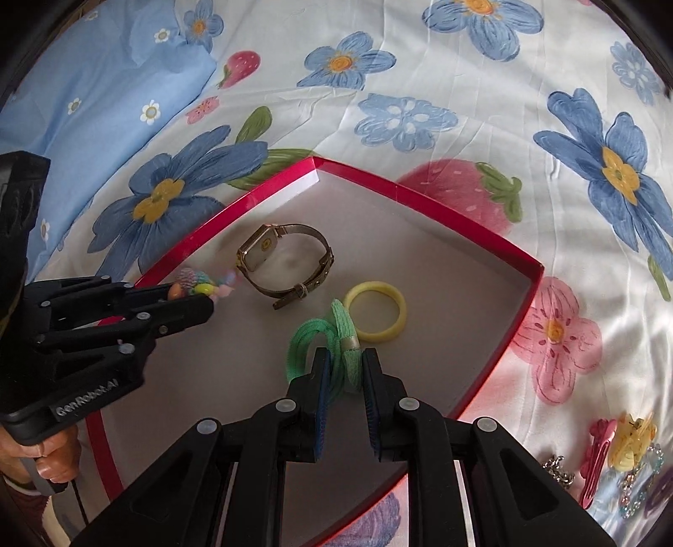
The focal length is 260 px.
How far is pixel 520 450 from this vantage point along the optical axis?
1.93 inches

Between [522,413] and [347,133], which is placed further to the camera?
[347,133]

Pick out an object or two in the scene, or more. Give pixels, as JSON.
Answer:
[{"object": "green woven hair tie", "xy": [332, 349]}]

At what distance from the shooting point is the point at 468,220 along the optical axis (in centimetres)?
14.4

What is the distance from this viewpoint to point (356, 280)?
161 mm

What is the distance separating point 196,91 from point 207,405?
60.8 cm

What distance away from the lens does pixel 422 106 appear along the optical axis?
233mm

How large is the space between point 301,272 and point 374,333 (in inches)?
2.58

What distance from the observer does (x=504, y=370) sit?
11.7 centimetres

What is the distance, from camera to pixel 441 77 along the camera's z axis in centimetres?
24.2

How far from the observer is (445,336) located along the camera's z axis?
131 millimetres

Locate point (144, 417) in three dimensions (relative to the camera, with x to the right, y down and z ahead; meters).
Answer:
(-0.140, 0.092, 0.128)

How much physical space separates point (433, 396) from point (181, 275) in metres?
0.163

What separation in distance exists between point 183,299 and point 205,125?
0.357 metres

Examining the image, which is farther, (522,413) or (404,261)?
(404,261)

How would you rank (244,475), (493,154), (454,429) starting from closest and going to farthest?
(244,475), (454,429), (493,154)

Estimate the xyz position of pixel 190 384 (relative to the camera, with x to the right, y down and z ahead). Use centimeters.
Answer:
(-9.7, 6.2, 13.9)

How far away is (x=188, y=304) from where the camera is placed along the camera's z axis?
127 millimetres
